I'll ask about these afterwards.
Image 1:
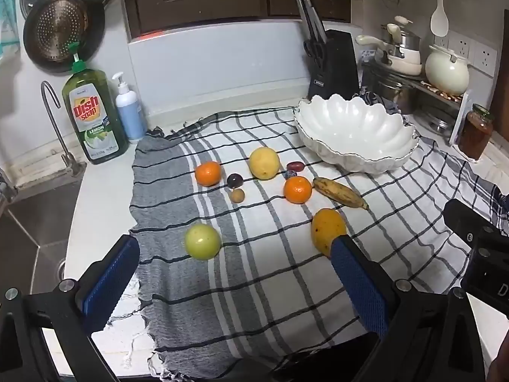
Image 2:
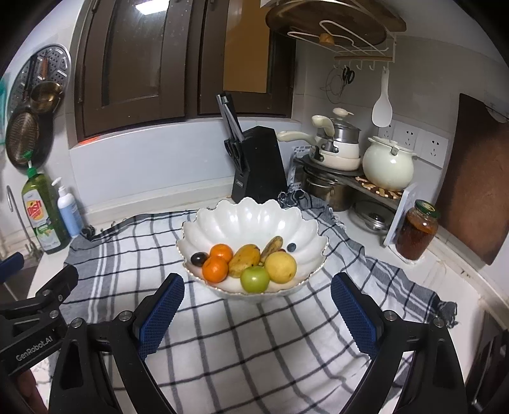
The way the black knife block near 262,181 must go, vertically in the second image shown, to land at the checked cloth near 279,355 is down.
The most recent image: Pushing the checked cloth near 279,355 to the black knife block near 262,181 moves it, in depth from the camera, farther
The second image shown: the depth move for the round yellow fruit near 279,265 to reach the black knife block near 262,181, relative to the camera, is farther
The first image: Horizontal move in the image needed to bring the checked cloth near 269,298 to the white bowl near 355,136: right.
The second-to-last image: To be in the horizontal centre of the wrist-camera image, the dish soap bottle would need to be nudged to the right.
